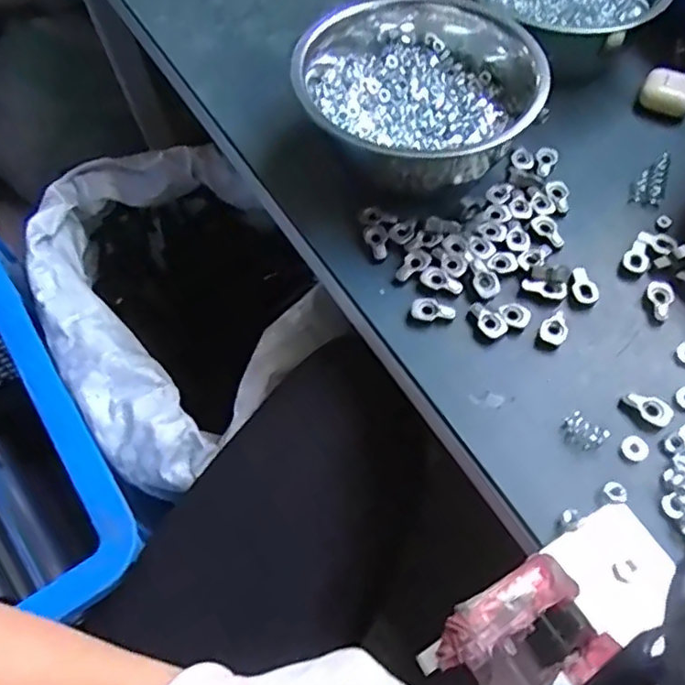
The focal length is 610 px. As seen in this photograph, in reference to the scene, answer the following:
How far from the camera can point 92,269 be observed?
30.85 inches

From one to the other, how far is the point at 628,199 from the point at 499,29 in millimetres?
162

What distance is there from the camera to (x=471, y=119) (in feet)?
1.52

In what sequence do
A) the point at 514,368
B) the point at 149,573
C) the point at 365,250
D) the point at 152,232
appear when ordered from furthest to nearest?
the point at 152,232, the point at 149,573, the point at 365,250, the point at 514,368

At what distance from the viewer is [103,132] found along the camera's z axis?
1043mm

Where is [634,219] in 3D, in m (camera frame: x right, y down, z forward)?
(0.224, -0.094, 0.459)

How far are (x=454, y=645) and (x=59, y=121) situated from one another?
1.03 m

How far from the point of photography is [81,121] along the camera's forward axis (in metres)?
1.03

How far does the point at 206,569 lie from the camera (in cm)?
51.2

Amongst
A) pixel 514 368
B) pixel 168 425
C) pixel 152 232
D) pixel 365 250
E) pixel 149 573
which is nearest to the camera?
pixel 514 368

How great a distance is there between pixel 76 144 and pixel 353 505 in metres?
0.83

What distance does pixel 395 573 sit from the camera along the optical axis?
546mm

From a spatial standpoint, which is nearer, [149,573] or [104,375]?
[149,573]

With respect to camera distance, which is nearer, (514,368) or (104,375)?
(514,368)

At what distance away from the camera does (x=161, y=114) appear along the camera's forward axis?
0.71m

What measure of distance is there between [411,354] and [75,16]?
874 millimetres

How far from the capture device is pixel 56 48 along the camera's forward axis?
3.251 ft

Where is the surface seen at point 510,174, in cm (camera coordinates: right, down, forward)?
(13.2, -13.1, 47.3)

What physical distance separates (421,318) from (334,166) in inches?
5.92

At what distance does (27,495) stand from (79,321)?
0.39m

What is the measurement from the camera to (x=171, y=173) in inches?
27.93

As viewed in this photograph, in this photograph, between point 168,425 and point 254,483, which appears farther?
point 168,425

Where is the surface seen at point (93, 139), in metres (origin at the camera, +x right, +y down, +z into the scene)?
(-0.414, -0.339, 1.050)
